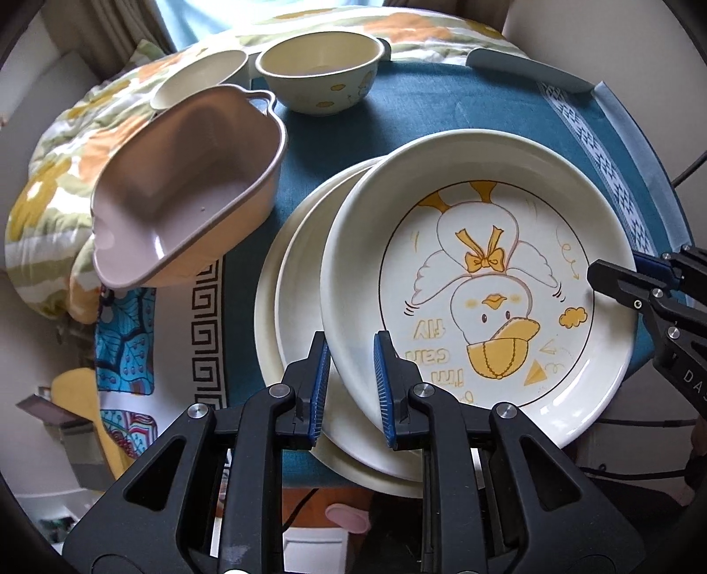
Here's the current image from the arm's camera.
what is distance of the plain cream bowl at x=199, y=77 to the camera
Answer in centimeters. 21.1cm
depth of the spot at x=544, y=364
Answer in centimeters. 11.2cm
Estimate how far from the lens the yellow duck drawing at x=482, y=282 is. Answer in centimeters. 13.4cm
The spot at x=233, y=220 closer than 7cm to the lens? No
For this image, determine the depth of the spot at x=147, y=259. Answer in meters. 0.156m
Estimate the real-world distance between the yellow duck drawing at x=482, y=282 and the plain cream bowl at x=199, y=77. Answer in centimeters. 34.1cm
